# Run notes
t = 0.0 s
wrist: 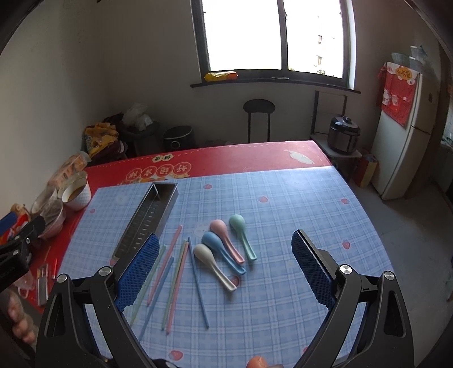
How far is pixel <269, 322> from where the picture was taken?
25.5 centimetres
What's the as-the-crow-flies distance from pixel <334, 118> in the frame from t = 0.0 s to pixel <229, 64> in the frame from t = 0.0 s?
98.6 centimetres
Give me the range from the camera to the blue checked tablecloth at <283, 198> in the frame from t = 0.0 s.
49.9 centimetres
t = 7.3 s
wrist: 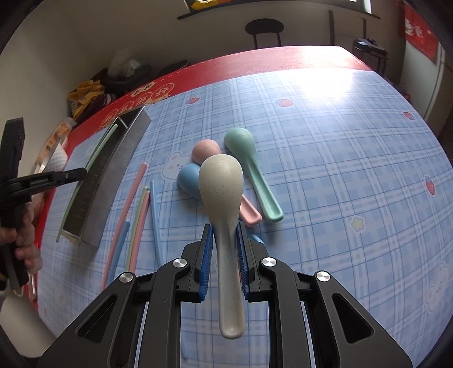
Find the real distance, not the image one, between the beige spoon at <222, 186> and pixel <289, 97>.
22.9 centimetres
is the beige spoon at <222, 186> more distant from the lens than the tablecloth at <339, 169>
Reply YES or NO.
NO
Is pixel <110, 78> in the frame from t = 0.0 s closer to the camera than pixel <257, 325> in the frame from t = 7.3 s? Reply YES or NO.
NO
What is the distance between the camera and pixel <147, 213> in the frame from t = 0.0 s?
50.0 centimetres
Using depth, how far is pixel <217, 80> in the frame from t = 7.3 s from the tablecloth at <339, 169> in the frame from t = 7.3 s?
32.5 centimetres
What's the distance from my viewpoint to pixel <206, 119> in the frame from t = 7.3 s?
27.6 centimetres
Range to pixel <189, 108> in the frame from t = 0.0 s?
129.9 centimetres
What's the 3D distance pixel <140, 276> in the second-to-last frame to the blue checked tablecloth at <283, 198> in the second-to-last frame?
47.3 centimetres
